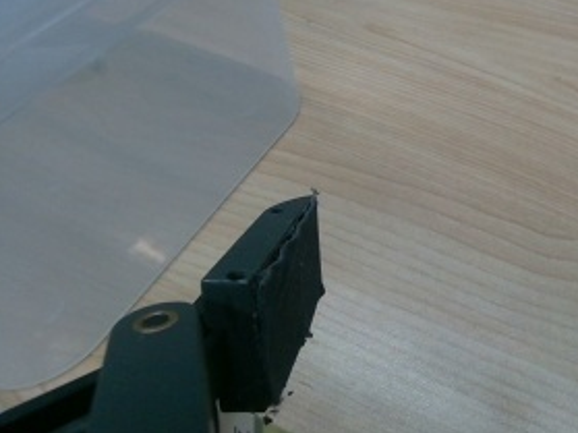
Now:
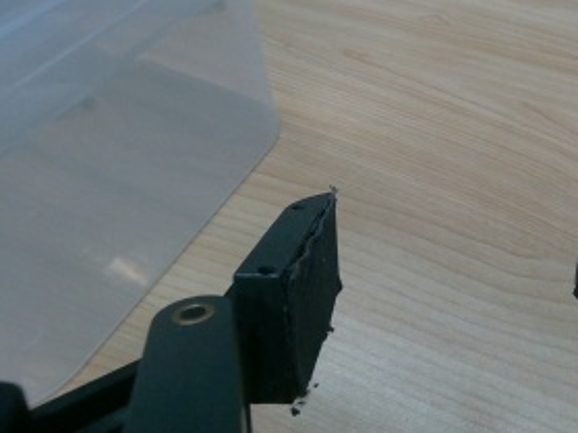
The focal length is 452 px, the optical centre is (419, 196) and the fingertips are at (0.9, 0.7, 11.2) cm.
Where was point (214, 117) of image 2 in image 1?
[231, 89]
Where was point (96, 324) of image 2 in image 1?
[114, 300]
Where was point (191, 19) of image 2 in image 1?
out of view
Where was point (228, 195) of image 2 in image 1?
[248, 172]
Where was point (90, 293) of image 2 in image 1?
[107, 268]
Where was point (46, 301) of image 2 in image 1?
[63, 274]
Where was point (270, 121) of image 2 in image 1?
[290, 97]
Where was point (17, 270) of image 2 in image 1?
[31, 241]
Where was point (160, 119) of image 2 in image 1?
[173, 90]
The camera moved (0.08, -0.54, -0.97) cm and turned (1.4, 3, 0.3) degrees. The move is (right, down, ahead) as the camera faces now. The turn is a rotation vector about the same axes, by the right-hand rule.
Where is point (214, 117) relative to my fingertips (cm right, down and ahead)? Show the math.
In image 1: (231, 89)
Lens distortion: small
Without the rotation = (231, 89) rotated by (-1.4, -3, -0.3) degrees = (203, 99)
Shift in y = 99 − 117 = -18 px
Pixels from centre = 99 − 196 = -97 px
Depth = (focal length × move down − pixels from centre × move ahead) / shift = (452 × (-0.54) − (-97) × (-0.97)) / (-18) = (-244.08 − 94.09) / (-18) = -338.17 / (-18) = 18.8 cm
Right of the camera = (x − centre x) × depth / focal length = (214 − 419) × 18.8 / 452 = -8.5 cm
Down from the camera = (y − centre y) × depth / focal length = (117 − 196) × 18.8 / 452 = -3.3 cm
Offset = (right, down, depth) − fingertips = (-8.5, -3.3, 18.8) − (0.9, 0.7, 11.2) = (-9.4, -4.0, 7.6) cm
If I closed now, would that point be between the fingertips? no
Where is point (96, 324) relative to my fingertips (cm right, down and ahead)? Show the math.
In image 1: (114, 300)
Lens distortion: small
Without the rotation = (114, 300) rotated by (-1.4, -3, -0.3) degrees = (77, 318)
Shift in x = 77 − 96 = -19 px
Pixels from centre = 77 − 419 = -342 px
Depth = (focal length × move right − pixels from centre × move ahead) / shift = (452 × 0.08 − (-342) × (-0.97)) / (-19) = (36.16 − 331.74) / (-19) = -295.58 / (-19) = 15.6 cm
Right of the camera ≈ -11.3 cm
Down from the camera ≈ 4.5 cm
Offset = (right, down, depth) − fingertips = (-11.3, 4.5, 15.6) − (0.9, 0.7, 11.2) = (-12.2, 3.8, 4.4) cm
If I closed now, would that point be between the fingertips? no
